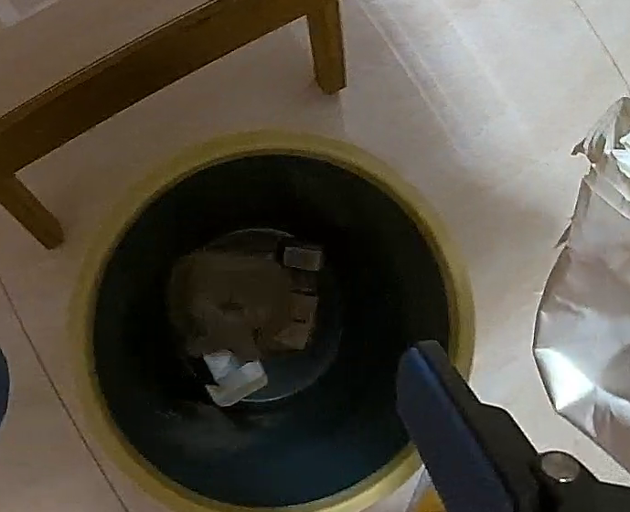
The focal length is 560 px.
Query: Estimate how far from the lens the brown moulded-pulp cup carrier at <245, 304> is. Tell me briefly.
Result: Somewhere near 50.2 cm.
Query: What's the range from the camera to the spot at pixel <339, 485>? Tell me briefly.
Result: 33.8 cm, roughly.
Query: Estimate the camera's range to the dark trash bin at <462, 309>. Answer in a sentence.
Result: The camera is 33.1 cm from the dark trash bin at <462, 309>.
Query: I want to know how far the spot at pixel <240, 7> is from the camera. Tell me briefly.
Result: Close to 40.4 cm.
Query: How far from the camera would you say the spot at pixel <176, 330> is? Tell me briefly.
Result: About 49.2 cm.
